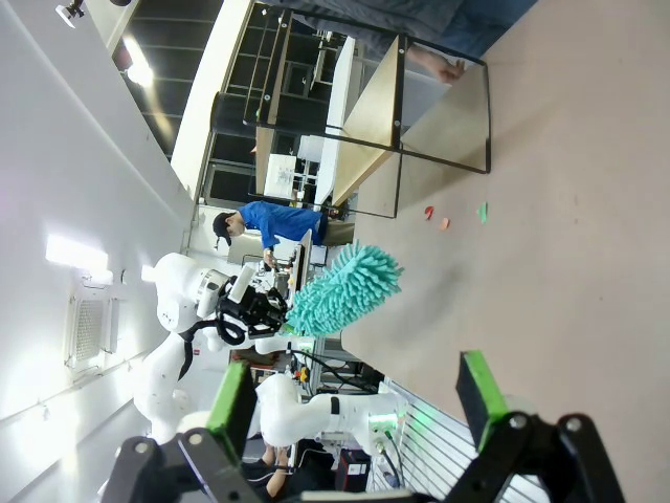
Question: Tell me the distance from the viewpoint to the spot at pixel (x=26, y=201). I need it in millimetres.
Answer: 1715 millimetres

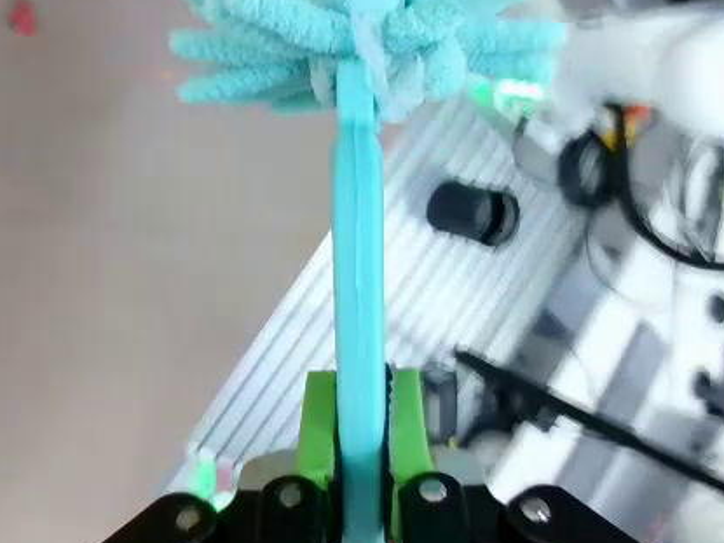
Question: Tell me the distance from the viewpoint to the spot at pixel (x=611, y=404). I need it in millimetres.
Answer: 1035 millimetres

